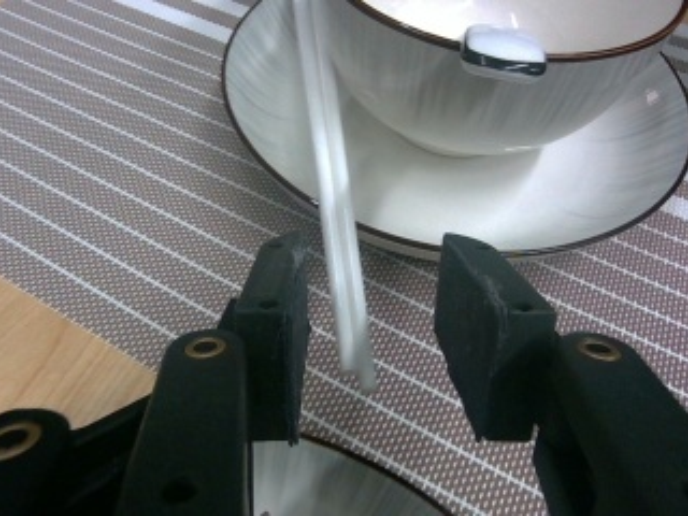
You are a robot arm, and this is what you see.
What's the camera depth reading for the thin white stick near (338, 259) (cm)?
The depth is 11 cm.

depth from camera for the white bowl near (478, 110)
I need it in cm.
Estimated at 13 cm.

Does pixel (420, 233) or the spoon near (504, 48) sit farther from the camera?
Pixel (420, 233) is more distant.

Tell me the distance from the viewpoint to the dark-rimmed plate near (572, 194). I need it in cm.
The depth is 18 cm.

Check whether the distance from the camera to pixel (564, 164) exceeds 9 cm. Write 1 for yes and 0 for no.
1

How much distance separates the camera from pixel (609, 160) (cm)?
19 cm.

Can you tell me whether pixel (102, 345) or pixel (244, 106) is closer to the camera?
That's pixel (102, 345).

